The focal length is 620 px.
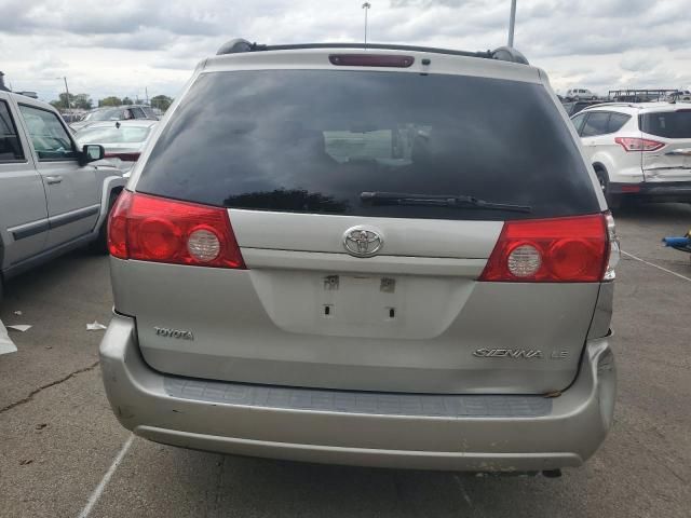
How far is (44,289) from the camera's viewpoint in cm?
591

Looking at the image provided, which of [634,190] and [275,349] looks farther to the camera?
[634,190]

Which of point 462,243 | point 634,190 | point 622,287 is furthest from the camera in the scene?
point 634,190

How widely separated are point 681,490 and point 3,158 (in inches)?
203

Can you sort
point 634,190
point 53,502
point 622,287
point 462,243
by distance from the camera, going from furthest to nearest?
1. point 634,190
2. point 622,287
3. point 53,502
4. point 462,243

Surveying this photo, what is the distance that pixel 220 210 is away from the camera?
2125mm

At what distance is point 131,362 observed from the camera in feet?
7.27

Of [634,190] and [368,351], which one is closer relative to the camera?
[368,351]

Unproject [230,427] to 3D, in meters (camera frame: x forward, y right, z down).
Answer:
(2.13, -0.40, 0.58)

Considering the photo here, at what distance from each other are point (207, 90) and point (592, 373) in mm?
1766

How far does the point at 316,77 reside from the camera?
2330 mm

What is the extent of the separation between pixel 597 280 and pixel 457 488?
121cm

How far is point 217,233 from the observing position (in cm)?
212

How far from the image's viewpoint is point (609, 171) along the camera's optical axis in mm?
10289

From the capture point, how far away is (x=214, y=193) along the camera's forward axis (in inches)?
84.7

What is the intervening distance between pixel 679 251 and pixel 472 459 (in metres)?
7.18

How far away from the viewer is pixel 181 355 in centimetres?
221

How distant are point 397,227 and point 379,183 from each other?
0.57 ft

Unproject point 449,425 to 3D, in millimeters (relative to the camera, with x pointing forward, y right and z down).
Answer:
(2066, 348, 557)

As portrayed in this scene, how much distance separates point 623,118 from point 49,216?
29.5ft

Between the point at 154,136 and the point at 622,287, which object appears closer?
the point at 154,136

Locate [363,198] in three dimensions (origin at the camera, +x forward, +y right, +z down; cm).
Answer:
(208, 6, -21)

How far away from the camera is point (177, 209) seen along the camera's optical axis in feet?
7.10
